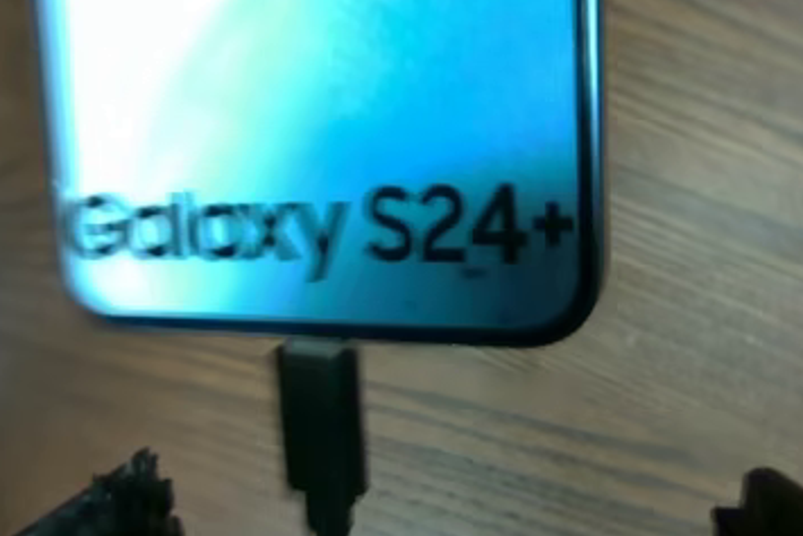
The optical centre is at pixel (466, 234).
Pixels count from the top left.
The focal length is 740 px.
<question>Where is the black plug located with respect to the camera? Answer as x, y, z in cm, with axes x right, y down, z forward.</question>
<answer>(-1.9, 1.9, 9.8)</answer>
